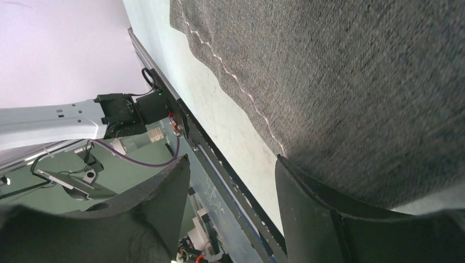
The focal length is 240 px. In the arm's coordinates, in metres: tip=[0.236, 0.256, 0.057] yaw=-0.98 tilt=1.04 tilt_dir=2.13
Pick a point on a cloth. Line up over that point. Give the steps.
Cloth: at (339, 71)
Going straight down, the gripper lands at: (282, 134)
Gap right in the image ~ 0.023 m
Gap up in the image ~ 0.064 m
Image right, in the arm's axes = (cos(yaw), sin(yaw)) = (cos(-0.98), sin(-0.98)) = (0.557, -0.830)
Image up, in the arm's axes = (-sin(yaw), cos(yaw)) = (0.830, 0.557)
Move = gap right * image right + gap up * image up = 0.023 * (0.557, -0.830) + 0.064 * (0.830, 0.557) = (0.066, 0.017) m
Goal = tip + move = (0.236, 0.256) + (0.066, 0.017) = (0.302, 0.273) m
Length of the move = sqrt(0.066**2 + 0.017**2) = 0.068 m
Lined up before the move (within 0.02 m)? 0.068 >= 0.02, so no
